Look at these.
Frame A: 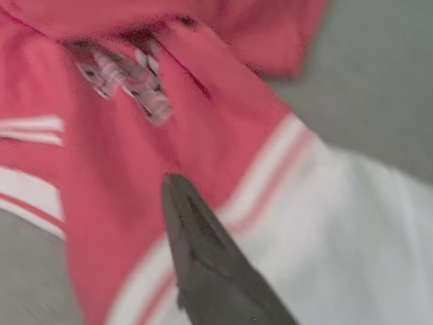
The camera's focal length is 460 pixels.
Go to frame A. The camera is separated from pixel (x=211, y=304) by 8.4 centimetres.
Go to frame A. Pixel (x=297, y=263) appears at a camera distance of 18.9 centimetres.
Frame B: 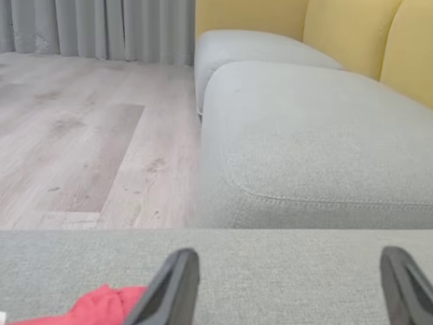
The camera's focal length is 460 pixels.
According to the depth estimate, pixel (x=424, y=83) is 126.2 centimetres from the camera.
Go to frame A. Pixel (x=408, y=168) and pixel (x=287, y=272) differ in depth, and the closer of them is pixel (x=287, y=272).
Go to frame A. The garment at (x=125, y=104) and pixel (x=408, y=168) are 12.7 centimetres apart.
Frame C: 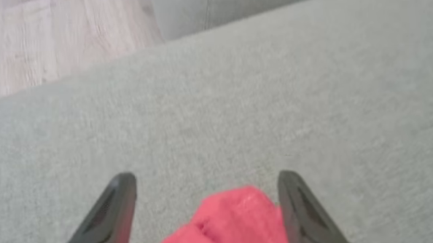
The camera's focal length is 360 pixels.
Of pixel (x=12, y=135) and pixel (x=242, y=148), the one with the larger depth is pixel (x=12, y=135).
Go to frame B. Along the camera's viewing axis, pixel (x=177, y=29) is 358.7 centimetres out.
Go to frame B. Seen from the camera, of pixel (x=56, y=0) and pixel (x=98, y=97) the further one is pixel (x=56, y=0).
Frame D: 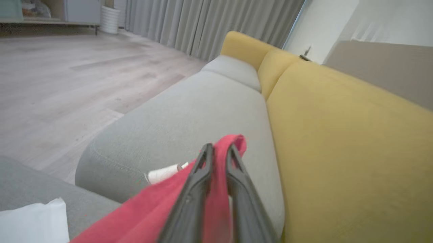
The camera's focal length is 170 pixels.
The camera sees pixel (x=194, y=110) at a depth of 63.0 centimetres.
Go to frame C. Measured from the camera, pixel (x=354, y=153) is 20.0 centimetres away.
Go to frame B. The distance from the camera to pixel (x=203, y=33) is 264.1 centimetres.
